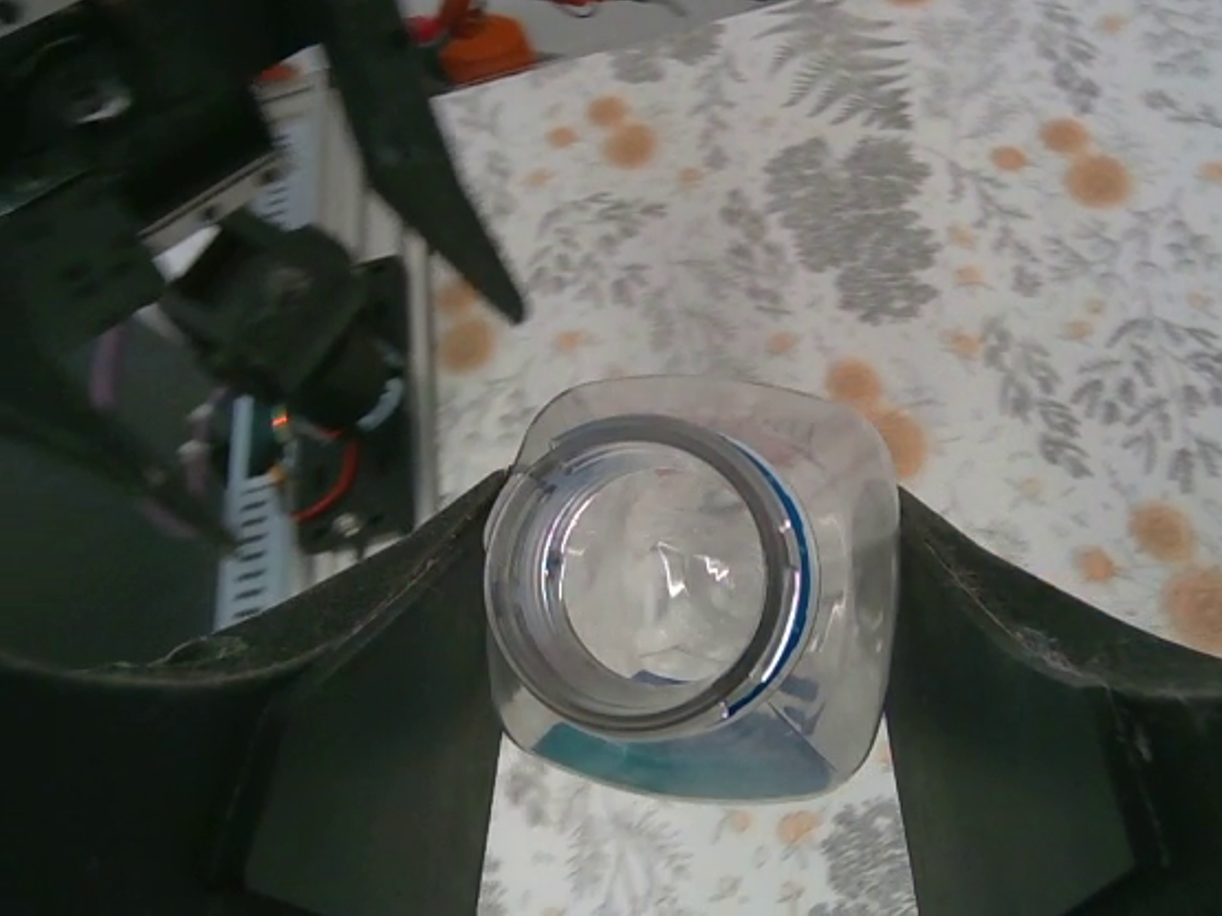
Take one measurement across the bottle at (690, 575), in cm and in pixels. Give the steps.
True size ~ 5.7 cm
Edge pixels: (675, 795), (704, 380)
Apparent size = sqrt((704 - 675)**2 + (795 - 380)**2) = 416 px
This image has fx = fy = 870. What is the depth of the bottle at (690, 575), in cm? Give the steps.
Distance = focal length * true size / apparent size = 870 * 5.7 / 416 = 11.9 cm
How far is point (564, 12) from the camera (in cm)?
69.7
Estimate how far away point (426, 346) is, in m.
0.549
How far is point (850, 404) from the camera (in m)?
0.488
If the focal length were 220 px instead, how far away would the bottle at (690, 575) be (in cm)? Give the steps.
Distance = focal length * true size / apparent size = 220 * 5.7 / 416 = 3.0 cm
